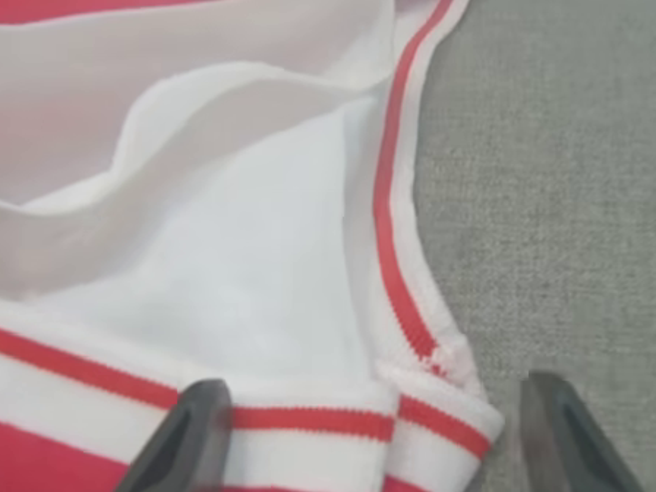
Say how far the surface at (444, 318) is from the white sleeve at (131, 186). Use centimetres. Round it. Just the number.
6
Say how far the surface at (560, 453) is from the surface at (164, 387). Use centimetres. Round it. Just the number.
6
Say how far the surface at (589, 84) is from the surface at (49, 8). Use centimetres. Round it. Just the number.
17
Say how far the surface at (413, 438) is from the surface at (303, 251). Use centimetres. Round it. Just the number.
4
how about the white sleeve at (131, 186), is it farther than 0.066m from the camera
Yes
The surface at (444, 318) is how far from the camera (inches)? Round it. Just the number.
5
